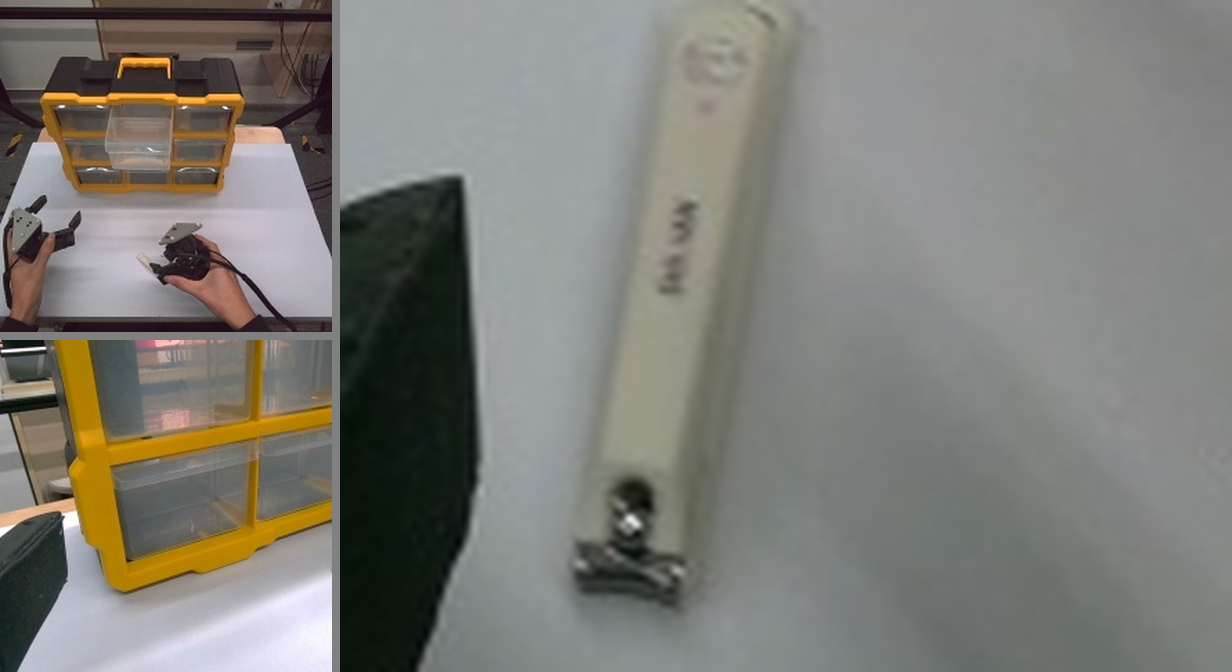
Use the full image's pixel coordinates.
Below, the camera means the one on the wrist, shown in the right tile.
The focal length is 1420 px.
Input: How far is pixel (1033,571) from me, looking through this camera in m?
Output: 0.153 m
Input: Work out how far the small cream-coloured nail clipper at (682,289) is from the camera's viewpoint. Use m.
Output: 0.157 m
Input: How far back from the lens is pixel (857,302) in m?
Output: 0.162 m
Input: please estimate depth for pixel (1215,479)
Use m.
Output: 0.156 m
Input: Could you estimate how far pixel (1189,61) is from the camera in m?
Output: 0.171 m
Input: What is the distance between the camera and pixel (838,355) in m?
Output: 0.160 m
